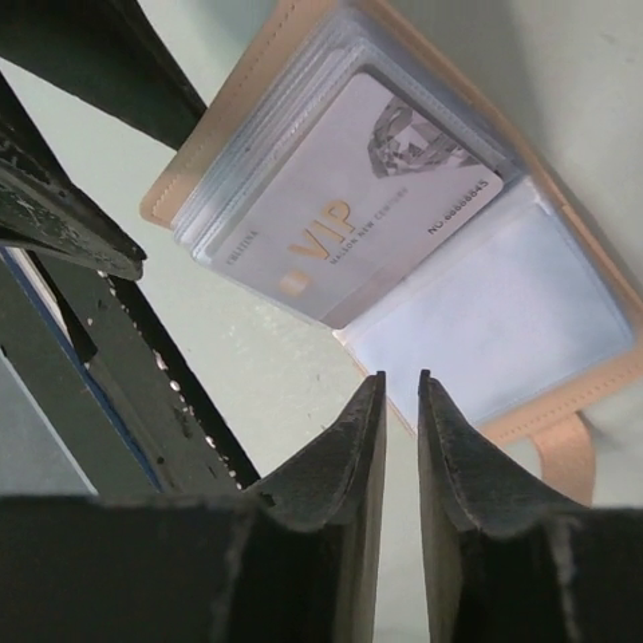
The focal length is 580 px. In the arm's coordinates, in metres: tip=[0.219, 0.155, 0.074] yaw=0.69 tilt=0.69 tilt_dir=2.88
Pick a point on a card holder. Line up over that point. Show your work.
Card holder: at (513, 314)
Where the gripper would land: (476, 317)
Offset right in the picture ≈ 0.012 m
Offset up in the picture ≈ 0.002 m
Picture right, in the arm's axes = (cos(yaw), sin(yaw)) = (cos(0.69), sin(0.69)) = (0.771, 0.637)
Picture up, in the arm's axes = (-sin(yaw), cos(yaw)) = (-0.637, 0.771)
Move = offset right × picture right + offset up × picture up = 0.012 × (0.771, 0.637) + 0.002 × (-0.637, 0.771) = (0.008, 0.009) m
Goal = tip + move = (0.219, 0.155) + (0.008, 0.009) = (0.227, 0.164) m
Length of the move = √(0.008² + 0.009²) = 0.012 m
Lined up to begin with (within 0.02 m)? 0.012 < 0.02, so yes
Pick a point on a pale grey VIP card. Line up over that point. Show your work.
Pale grey VIP card: at (379, 184)
Where the gripper would land: (476, 317)
Offset right in the picture ≈ -0.023 m
Offset up in the picture ≈ 0.046 m
Picture right, in the arm's axes = (cos(yaw), sin(yaw)) = (cos(0.69), sin(0.69)) = (0.771, 0.637)
Picture up, in the arm's axes = (-sin(yaw), cos(yaw)) = (-0.637, 0.771)
Move = offset right × picture right + offset up × picture up = -0.023 × (0.771, 0.637) + 0.046 × (-0.637, 0.771) = (-0.047, 0.021) m
Goal = tip + move = (0.219, 0.155) + (-0.047, 0.021) = (0.172, 0.176) m
Length of the move = √((-0.047)² + 0.021²) = 0.051 m
Lined up to begin with (within 0.02 m)? 0.051 ≥ 0.02, so no
